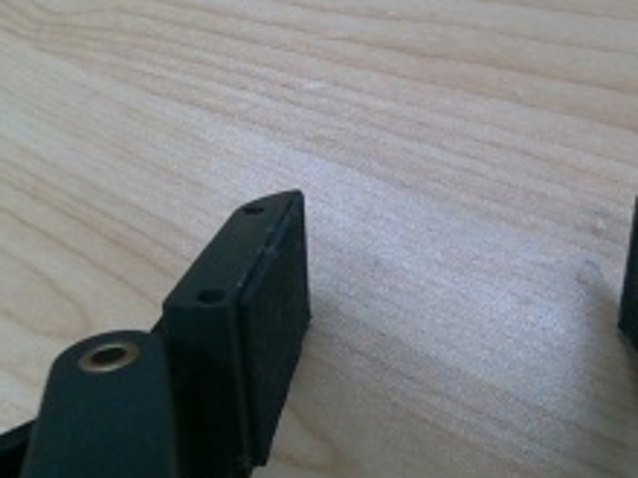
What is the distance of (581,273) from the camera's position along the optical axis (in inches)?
4.23

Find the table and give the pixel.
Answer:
(21, 47)

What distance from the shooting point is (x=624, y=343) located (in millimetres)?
101

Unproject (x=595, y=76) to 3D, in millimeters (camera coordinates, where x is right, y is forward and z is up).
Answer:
(59, 127, 35)

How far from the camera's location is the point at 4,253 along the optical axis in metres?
0.12

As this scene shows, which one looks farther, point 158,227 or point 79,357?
point 158,227

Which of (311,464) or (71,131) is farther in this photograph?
(71,131)

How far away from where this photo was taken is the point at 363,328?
109 millimetres

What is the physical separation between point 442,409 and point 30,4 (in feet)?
0.43

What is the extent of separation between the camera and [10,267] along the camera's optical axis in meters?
0.12

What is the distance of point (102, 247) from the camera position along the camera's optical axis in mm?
123

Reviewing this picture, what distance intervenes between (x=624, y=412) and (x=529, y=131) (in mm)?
57

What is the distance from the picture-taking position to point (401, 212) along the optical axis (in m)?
0.12

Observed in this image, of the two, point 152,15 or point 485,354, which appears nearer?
point 485,354

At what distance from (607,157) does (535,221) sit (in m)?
0.02

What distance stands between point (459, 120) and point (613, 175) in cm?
3.3

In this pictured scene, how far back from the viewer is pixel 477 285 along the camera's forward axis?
0.11 metres

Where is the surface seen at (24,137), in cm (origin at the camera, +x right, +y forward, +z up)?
(-5.9, 13.8, 2.1)
